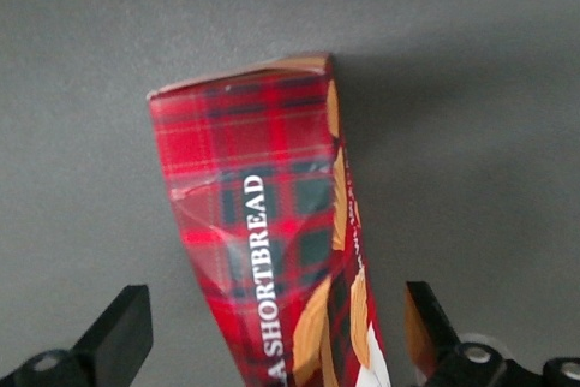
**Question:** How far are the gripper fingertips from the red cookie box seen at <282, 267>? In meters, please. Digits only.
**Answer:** 0.063

